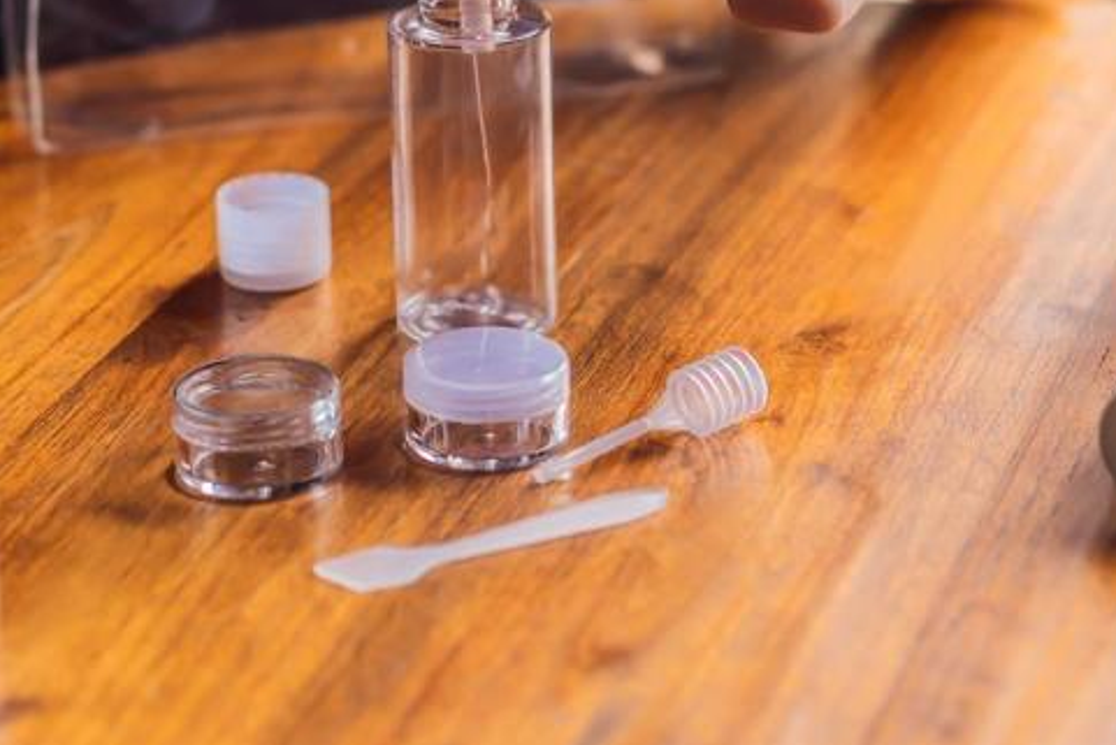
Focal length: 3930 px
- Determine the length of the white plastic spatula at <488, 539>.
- 72 millimeters or so.
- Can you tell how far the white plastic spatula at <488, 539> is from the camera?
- The white plastic spatula at <488, 539> sits about 786 millimeters away.
